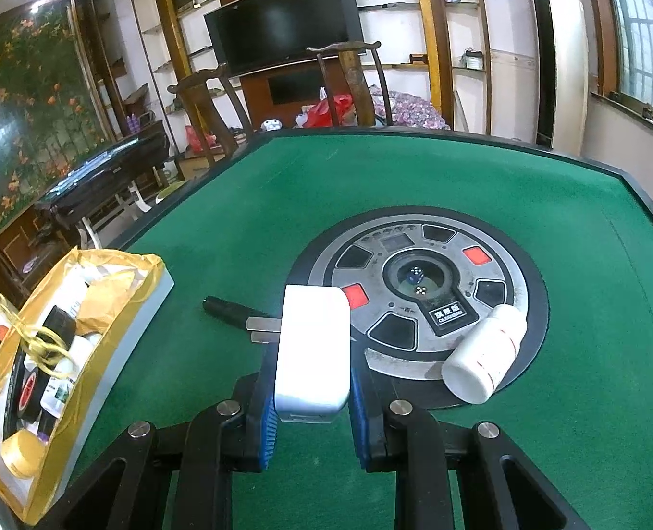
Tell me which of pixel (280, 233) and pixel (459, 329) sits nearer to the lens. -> pixel (459, 329)
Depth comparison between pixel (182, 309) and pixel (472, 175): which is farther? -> pixel (472, 175)
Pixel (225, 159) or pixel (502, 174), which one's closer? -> pixel (502, 174)
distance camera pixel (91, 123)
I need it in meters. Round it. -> 2.02
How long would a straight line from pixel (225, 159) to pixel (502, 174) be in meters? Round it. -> 0.53
